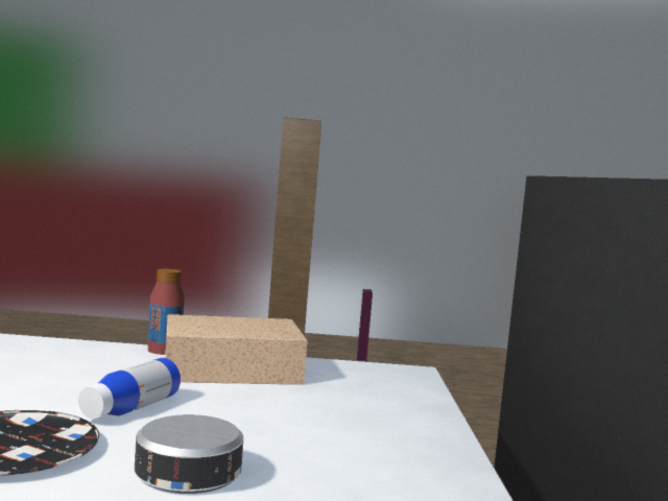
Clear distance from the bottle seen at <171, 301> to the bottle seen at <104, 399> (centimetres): 16 centimeters
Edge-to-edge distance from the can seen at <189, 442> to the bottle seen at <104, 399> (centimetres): 8 centimeters
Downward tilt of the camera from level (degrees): 6°
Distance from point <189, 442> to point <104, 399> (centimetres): 15 centimeters
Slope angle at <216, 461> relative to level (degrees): 90°
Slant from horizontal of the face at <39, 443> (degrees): 0°
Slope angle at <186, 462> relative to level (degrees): 90°
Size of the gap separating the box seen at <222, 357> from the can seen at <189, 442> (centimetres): 20 centimeters
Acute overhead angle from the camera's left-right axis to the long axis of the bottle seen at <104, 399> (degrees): 65°
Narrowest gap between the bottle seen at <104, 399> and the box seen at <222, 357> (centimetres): 4 centimeters
